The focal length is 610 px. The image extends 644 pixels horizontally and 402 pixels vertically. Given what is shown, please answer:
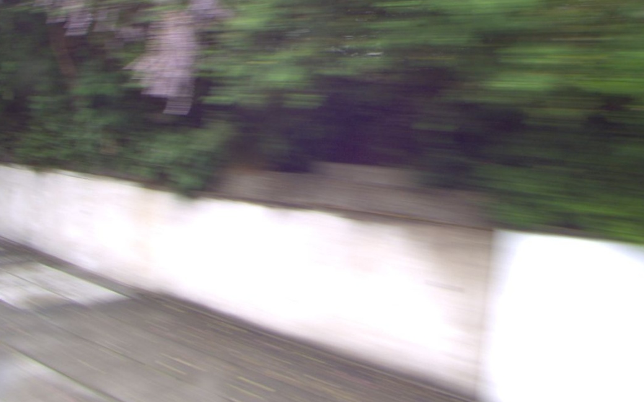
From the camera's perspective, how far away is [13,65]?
23.4 feet

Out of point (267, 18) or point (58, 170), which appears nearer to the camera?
point (267, 18)

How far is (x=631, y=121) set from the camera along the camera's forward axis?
3958mm

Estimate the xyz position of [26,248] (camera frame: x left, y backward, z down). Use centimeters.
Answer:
(381, -794, 59)

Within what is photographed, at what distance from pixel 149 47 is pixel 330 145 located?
2.01 metres

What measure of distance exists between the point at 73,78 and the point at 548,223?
5200 mm

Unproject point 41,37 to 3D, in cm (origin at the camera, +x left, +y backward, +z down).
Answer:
(306, -669, -172)

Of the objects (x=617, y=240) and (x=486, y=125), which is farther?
(x=486, y=125)

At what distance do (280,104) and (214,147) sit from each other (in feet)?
3.26

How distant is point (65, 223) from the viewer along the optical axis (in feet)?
24.3

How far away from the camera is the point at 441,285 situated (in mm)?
4564

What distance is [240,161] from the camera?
5.85 meters

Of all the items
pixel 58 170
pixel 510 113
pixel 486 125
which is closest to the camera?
pixel 510 113

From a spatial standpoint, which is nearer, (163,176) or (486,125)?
(486,125)

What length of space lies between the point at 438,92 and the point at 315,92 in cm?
95

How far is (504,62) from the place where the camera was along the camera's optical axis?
3.75 metres

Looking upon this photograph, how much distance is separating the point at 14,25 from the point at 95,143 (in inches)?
77.9

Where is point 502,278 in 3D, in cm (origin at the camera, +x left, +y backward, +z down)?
(-127, -429, 52)

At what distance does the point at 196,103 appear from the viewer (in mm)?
6036

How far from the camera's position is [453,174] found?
5.19 metres

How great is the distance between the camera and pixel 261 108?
5.15m

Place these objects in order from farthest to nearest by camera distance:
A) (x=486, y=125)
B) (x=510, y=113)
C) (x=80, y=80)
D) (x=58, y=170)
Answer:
1. (x=58, y=170)
2. (x=80, y=80)
3. (x=486, y=125)
4. (x=510, y=113)

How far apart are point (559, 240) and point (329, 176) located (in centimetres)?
204
